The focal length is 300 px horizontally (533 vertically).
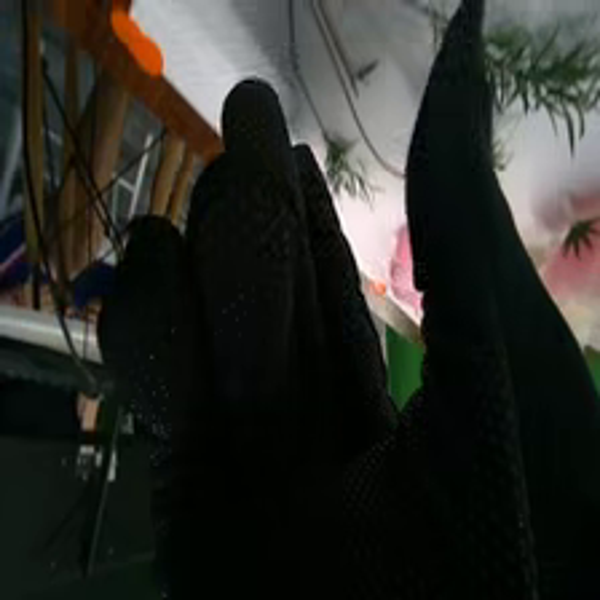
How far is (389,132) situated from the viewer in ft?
0.49

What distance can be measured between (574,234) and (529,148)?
0.06m

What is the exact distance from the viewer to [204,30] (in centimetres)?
12.3

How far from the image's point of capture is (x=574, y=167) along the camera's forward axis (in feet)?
0.50

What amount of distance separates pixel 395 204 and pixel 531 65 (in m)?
0.08

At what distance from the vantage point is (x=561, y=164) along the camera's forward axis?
154 millimetres

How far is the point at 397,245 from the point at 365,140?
7.0cm

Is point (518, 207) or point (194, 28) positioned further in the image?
point (518, 207)

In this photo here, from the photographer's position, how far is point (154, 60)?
135 millimetres

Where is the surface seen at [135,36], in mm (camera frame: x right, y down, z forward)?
(-72, -63, 128)

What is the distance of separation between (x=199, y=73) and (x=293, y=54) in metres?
0.04

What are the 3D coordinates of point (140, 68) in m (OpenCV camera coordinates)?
(-0.075, -0.060, 0.138)

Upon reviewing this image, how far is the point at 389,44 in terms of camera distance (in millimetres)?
119

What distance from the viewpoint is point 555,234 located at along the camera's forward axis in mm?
185

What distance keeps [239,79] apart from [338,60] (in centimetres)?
4.4

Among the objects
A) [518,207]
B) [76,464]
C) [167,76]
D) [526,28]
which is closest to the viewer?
[526,28]

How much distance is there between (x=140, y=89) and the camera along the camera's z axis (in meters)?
0.15

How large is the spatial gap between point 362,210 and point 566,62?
0.335 ft

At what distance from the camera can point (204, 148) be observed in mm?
169

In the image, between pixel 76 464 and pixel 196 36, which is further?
pixel 76 464

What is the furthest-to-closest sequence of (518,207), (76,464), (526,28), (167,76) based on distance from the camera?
(76,464)
(518,207)
(167,76)
(526,28)

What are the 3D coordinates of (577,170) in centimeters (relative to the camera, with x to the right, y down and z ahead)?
(14.2, -3.7, 15.5)
